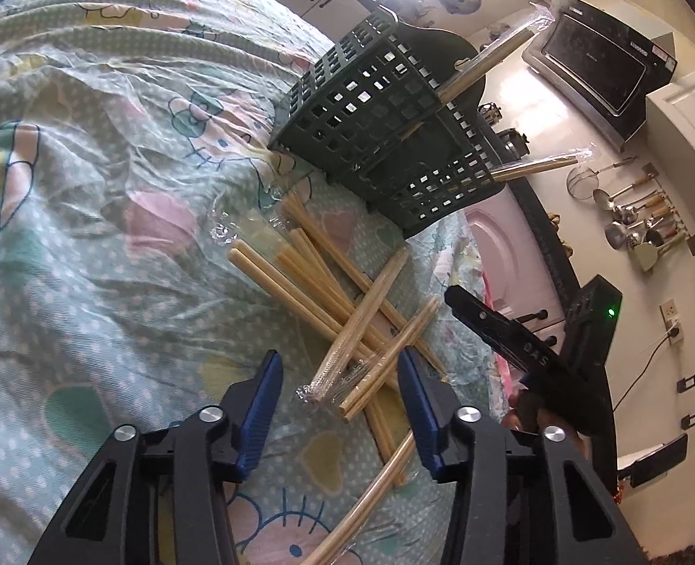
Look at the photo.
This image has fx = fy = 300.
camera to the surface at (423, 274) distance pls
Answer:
29.6cm
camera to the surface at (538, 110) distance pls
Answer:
113.7cm
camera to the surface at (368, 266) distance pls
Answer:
21.9cm
